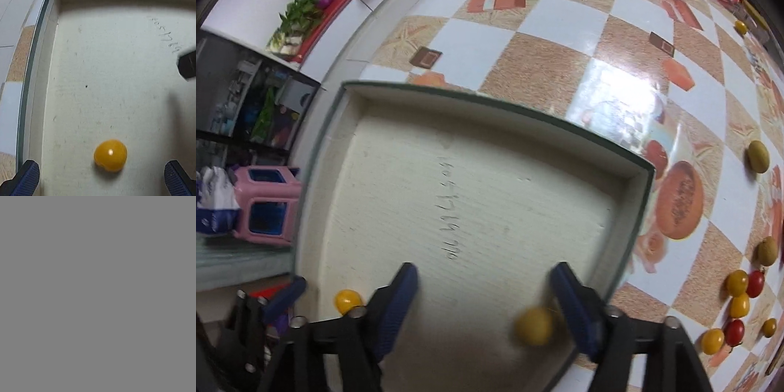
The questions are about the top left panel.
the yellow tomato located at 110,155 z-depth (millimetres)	114
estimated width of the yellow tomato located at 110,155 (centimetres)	2.2
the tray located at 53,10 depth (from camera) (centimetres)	14.9
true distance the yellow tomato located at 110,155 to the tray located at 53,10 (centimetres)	14.0
